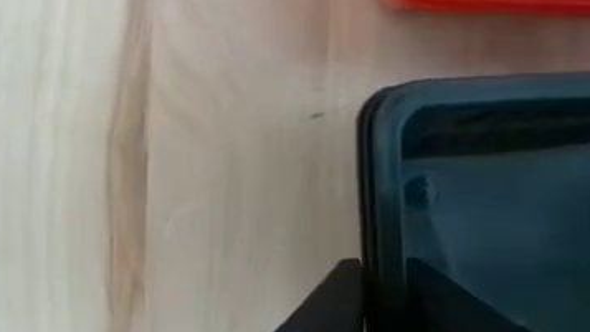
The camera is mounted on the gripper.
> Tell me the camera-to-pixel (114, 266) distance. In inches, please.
~5.6 inches.
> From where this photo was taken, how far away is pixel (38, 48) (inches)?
~5.4 inches.
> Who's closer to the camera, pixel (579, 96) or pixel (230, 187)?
Pixel (579, 96).
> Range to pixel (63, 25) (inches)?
~5.4 inches.
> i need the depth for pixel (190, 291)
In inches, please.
~5.7 inches.
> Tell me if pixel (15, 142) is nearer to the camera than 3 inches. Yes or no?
No.
